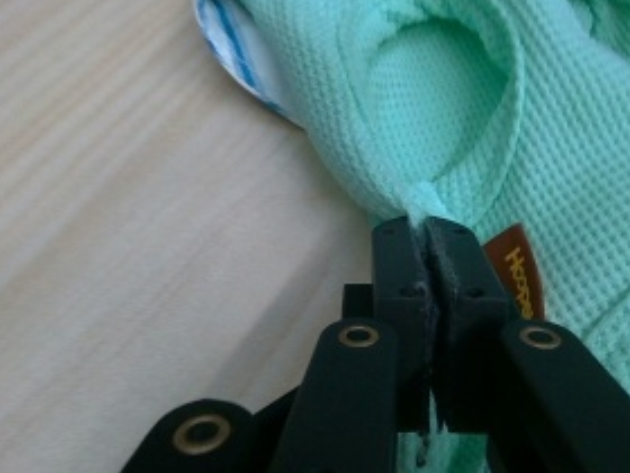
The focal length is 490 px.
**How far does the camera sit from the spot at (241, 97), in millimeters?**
142

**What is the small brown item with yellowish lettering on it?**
A brand label

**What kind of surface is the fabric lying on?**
A pale wood-grain surface

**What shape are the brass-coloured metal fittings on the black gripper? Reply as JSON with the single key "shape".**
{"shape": "round"}

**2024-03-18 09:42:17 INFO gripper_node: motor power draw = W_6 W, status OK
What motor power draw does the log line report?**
The log line reports a motor power draw of W_6 W.

